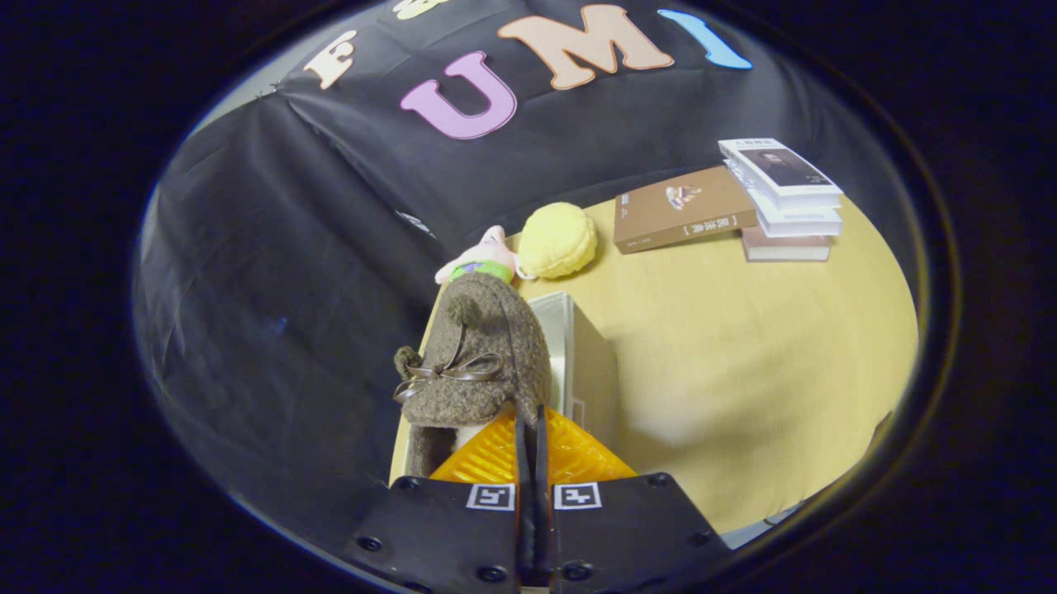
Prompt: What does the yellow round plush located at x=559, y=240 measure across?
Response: 0.152 metres.

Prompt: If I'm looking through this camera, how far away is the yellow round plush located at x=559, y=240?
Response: 0.478 metres.

